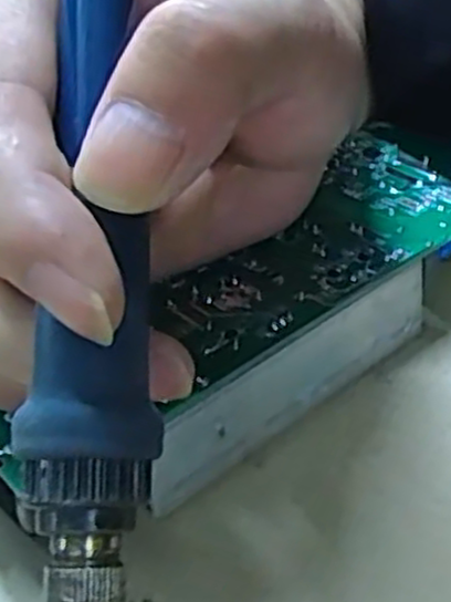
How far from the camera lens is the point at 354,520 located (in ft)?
0.584

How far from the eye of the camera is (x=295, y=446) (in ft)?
0.653

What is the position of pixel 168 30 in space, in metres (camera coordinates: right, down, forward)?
(-0.008, -0.041, 0.130)

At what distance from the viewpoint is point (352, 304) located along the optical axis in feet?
0.658

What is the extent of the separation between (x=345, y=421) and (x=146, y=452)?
0.280 feet

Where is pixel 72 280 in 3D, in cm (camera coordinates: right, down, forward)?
(-2.2, -0.3, 12.1)

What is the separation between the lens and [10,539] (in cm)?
18.9

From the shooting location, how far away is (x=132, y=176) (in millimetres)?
131

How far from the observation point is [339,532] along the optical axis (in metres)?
0.176

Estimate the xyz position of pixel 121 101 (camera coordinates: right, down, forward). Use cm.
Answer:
(-1.6, -3.1, 13.3)

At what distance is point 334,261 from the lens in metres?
0.210

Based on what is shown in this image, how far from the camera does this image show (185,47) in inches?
5.05

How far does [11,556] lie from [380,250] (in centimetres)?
11.5

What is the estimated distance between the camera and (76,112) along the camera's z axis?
144 mm

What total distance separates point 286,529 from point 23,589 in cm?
5.8

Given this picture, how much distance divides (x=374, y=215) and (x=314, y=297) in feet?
0.133

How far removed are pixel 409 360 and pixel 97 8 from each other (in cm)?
12.1
